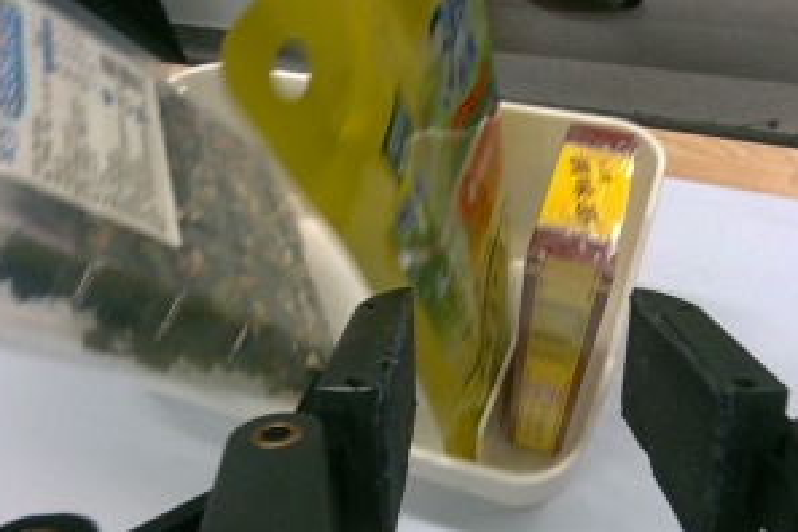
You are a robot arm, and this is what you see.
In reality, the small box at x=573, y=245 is 2.3 centimetres wide.
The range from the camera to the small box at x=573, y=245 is 15.6 centimetres.
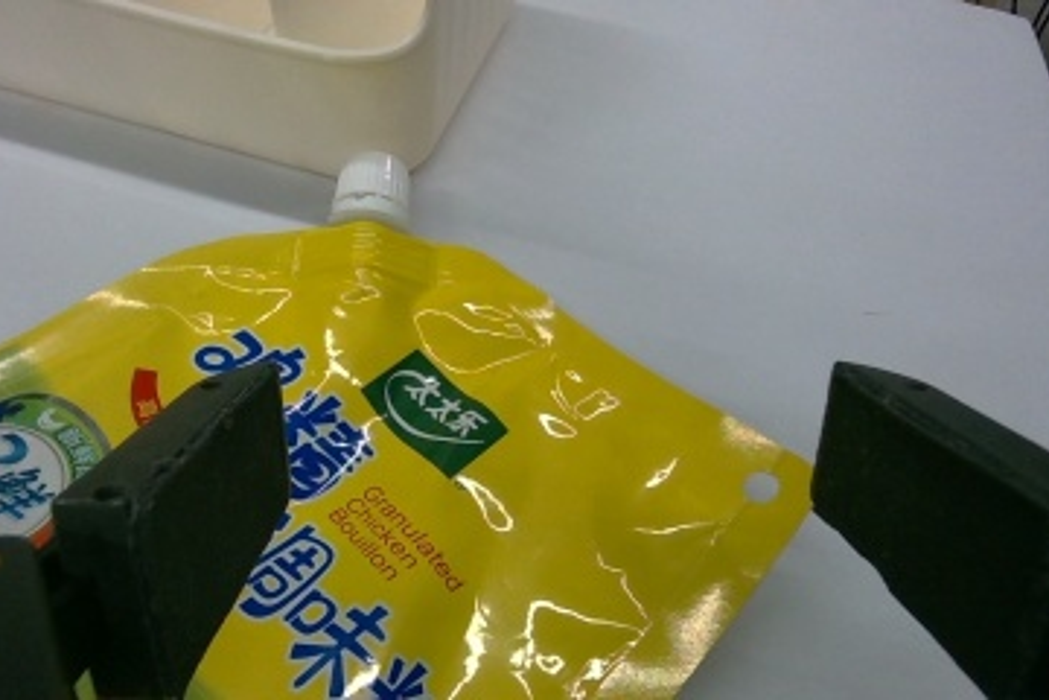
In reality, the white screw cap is 1.8 centimetres wide.
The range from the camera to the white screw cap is 16.5 centimetres.
